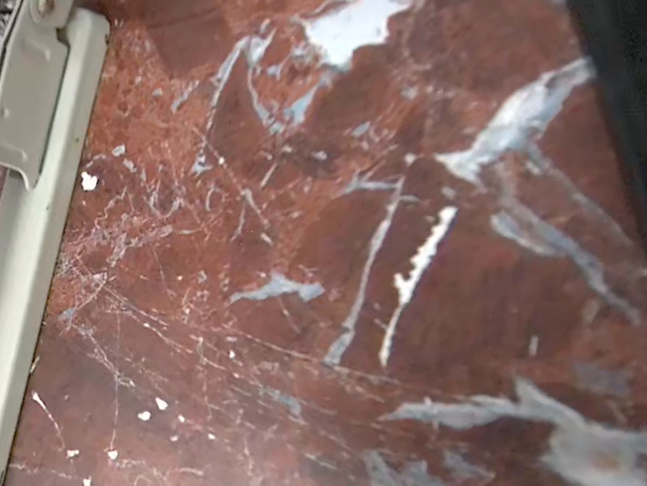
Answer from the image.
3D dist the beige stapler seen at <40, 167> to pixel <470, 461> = 12.8 cm
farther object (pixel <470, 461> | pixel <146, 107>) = pixel <146, 107>
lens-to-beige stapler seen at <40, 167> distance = 17.3 cm
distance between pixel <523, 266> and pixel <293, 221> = 4.5 cm
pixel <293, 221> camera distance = 15.4 cm
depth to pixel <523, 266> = 13.8 cm
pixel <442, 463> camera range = 13.6 cm
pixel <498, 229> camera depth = 14.0 cm
